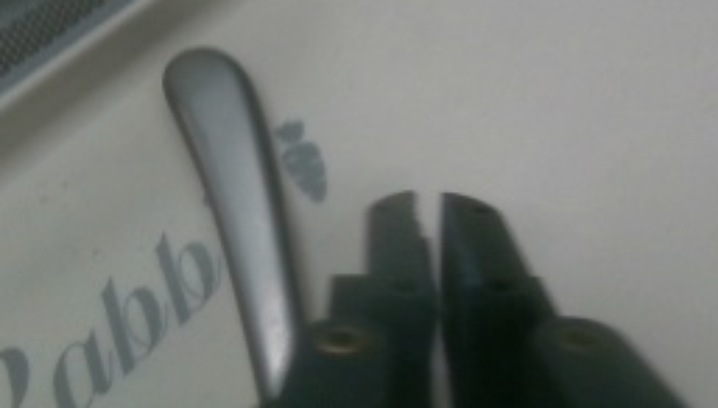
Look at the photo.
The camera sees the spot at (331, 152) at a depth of 13.2 centimetres.
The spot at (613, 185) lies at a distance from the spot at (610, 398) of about 8.5 centimetres.
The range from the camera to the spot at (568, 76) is 14.1 centimetres.
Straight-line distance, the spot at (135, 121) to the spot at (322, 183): 4.3 centimetres.
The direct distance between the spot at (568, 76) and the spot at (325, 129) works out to 5.9 centimetres.
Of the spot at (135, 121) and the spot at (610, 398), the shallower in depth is the spot at (610, 398).
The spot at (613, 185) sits 13.2 centimetres from the camera.
